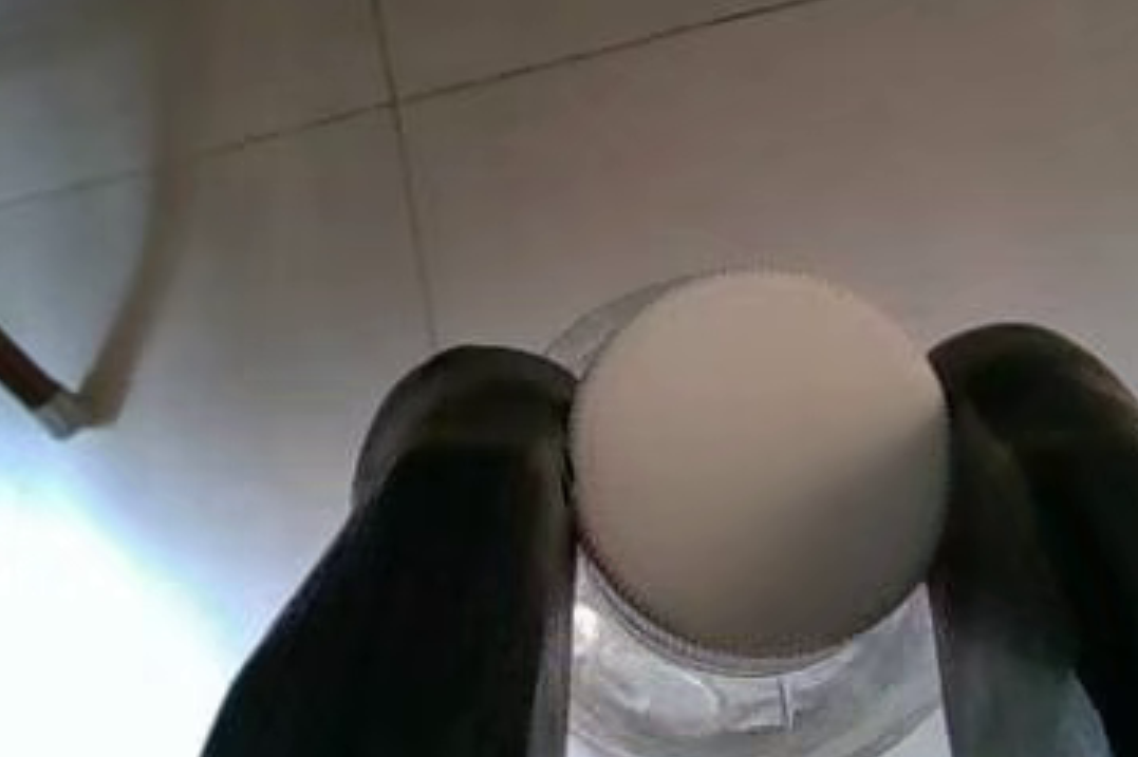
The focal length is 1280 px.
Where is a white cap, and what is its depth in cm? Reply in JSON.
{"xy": [759, 422], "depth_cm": 8.7}
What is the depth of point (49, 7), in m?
0.765
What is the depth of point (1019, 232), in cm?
62.2
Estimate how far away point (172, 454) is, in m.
0.720
